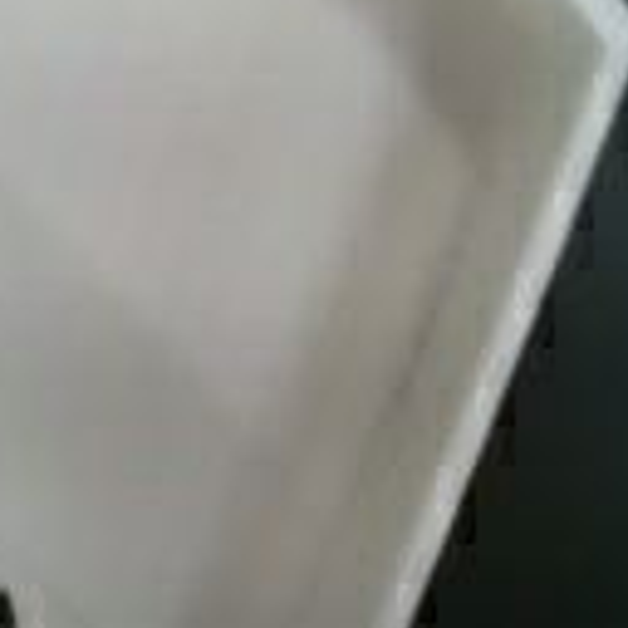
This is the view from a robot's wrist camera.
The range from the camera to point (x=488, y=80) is 0.136 meters.
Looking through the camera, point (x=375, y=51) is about 0.136 meters away.
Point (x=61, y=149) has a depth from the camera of 0.128 meters.
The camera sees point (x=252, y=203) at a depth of 0.135 meters.
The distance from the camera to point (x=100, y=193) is 0.131 meters.
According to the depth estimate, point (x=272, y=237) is 0.137 meters from the camera.
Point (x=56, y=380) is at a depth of 0.133 meters.
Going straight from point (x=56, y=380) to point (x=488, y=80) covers 0.080 meters.
